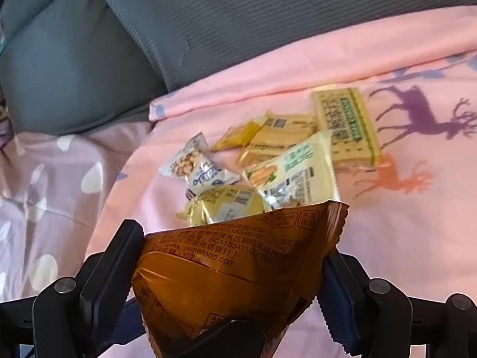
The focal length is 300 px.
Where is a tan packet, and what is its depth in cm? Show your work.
Location: (281, 132)
Endpoints: (241, 152), (304, 115)
Span in pixels = sqrt((304 - 241)^2 + (152 - 115)^2) = 73 px
Physical span ≈ 7.8 cm
Distance = focal length * physical span / span in pixels = 300 * 7.8 / 73 = 32.1 cm
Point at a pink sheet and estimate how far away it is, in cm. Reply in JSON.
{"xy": [437, 223], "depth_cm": 18.5}
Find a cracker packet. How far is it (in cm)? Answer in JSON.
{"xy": [300, 176], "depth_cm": 24.8}
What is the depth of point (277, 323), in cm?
8.7
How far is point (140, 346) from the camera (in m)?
0.24
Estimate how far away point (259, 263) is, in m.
0.09
